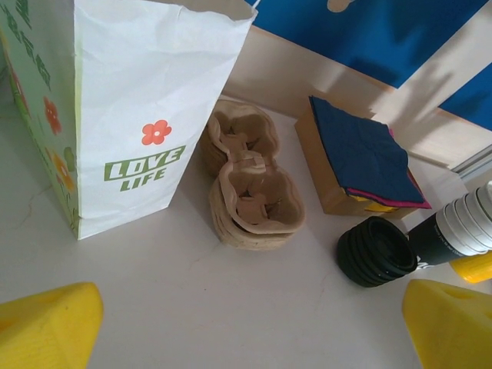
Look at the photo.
In the left-right direction, the bag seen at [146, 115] is displaced from the claw by 75 millimetres to the left.
The gap from the gripper tips to the cardboard cup carrier is around 306 millimetres.
The forward offset of the bag from the gripper's fingertips along the approach axis is 148 millimetres.
Viewed through the wrist-mounted camera, the bag is displaced vertically from the gripper's boresight by 22 millimetres up.
